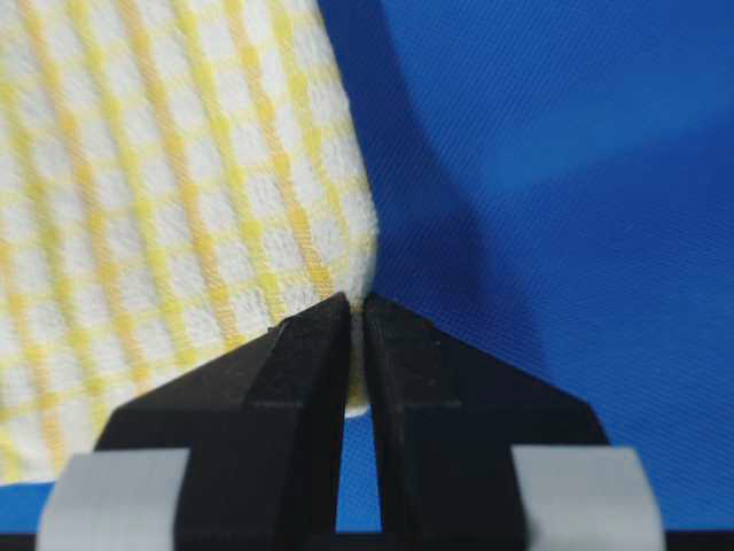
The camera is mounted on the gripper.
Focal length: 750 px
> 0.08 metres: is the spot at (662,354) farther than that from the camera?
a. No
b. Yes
b
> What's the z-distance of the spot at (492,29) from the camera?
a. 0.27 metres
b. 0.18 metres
b
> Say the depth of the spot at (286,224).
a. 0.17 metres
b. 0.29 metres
a
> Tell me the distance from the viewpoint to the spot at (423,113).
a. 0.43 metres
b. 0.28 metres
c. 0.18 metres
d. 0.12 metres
c
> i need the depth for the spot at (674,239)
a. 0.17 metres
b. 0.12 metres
a
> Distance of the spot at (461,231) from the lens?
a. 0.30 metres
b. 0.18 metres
b
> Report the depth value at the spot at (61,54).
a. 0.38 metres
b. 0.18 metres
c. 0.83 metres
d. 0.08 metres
b
